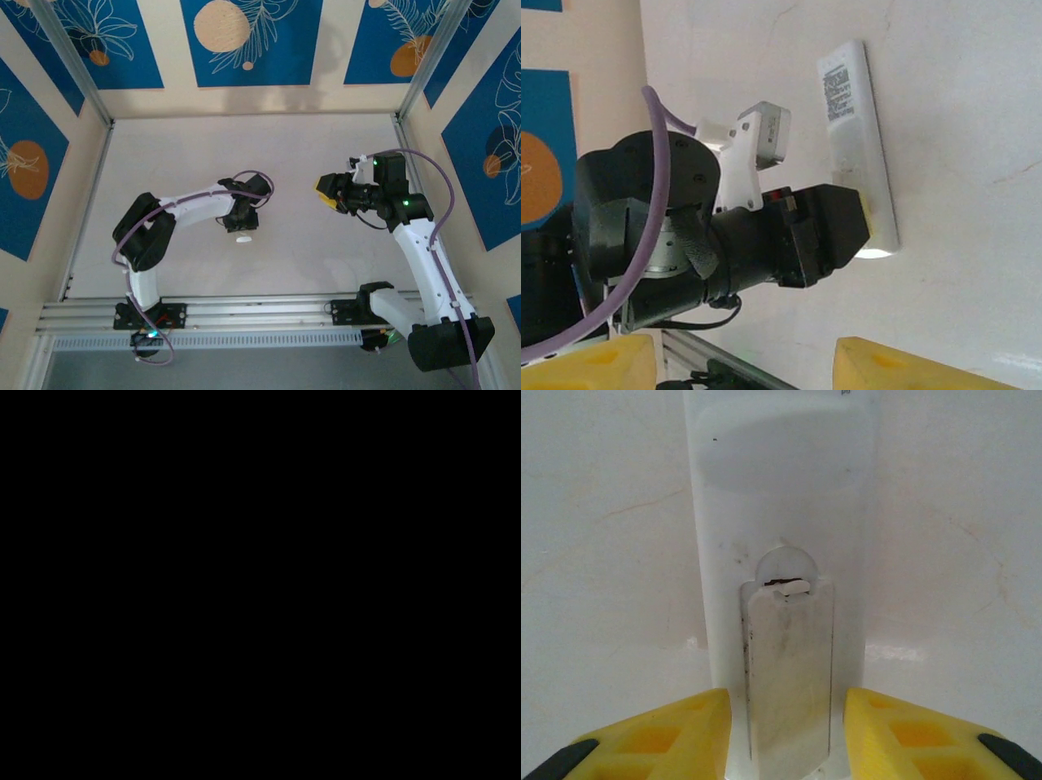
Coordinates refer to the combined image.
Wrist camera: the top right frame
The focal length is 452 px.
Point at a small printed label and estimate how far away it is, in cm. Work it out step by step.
Pixel: (837, 93)
Edge pixels: (834, 68), (841, 117)
Apparent size = √((841 − 834)² + (117 − 68)²) = 49 px
Physical size ≈ 4.3 cm
Distance from the camera = focal length × physical size / apparent size = 452 × 4.3 / 49 = 39.7 cm
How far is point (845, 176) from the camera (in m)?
0.385
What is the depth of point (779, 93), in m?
0.487
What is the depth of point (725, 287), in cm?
28.7
